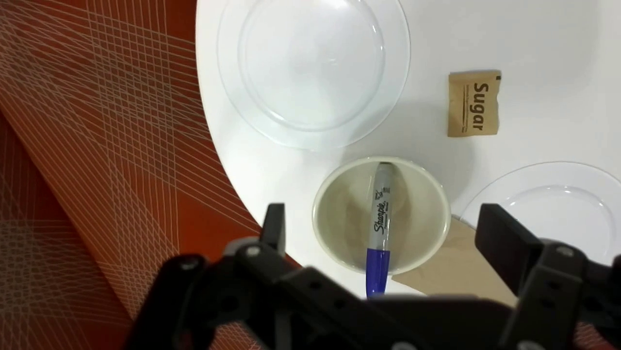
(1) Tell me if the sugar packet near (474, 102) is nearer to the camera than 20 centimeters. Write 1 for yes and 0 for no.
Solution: 0
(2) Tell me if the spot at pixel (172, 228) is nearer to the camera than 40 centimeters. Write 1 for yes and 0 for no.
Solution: 0
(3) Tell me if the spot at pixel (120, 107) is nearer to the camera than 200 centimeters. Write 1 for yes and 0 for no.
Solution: 1
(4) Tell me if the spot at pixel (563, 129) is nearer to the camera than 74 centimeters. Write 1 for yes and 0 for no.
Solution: 1
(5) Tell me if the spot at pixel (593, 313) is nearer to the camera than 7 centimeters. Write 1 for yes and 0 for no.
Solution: 0
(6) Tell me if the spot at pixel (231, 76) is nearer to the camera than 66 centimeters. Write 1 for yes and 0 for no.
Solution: 1
